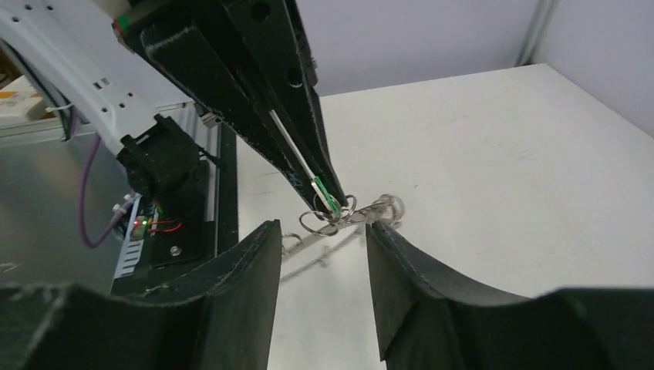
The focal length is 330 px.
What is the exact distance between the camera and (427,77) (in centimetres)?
78.8

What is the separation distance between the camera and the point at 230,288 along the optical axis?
2.95 inches

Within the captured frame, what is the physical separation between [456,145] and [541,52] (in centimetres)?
40.0

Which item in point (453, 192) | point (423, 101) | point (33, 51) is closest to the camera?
point (33, 51)

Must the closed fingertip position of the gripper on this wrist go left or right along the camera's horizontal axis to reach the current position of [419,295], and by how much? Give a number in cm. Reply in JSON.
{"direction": "right", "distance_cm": 2.1}

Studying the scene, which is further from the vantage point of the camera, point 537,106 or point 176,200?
point 537,106

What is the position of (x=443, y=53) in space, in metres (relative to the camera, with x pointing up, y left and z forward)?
(0.306, -0.263, 0.753)

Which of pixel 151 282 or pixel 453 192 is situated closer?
pixel 151 282

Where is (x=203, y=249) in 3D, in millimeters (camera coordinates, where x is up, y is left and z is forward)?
(-83, 168, 449)

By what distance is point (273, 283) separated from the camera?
0.125 meters

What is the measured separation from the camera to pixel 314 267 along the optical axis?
1.399ft

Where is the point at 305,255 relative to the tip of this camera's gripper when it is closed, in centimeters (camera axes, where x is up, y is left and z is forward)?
(-7.1, 2.8, 29.0)

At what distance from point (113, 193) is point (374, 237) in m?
0.548

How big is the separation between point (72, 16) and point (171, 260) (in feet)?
1.552

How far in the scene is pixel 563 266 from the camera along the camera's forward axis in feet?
1.338

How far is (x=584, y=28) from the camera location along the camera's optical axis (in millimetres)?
642

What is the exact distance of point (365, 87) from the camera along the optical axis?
30.58 inches

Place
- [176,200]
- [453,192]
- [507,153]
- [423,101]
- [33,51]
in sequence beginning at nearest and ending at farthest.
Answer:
[33,51]
[176,200]
[453,192]
[507,153]
[423,101]

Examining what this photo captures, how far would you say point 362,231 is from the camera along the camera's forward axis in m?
0.461

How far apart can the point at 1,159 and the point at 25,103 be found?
20.95 inches

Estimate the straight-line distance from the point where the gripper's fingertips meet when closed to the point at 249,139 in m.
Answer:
0.056

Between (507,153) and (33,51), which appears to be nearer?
(33,51)

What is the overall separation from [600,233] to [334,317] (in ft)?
1.215

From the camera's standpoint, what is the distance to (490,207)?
478 mm

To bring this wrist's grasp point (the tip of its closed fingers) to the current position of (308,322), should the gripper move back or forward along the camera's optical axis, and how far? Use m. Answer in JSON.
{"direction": "forward", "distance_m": 0.229}

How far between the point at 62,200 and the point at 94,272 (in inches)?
7.11

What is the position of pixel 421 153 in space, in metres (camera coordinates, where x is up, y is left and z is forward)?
(0.060, -0.159, 0.566)
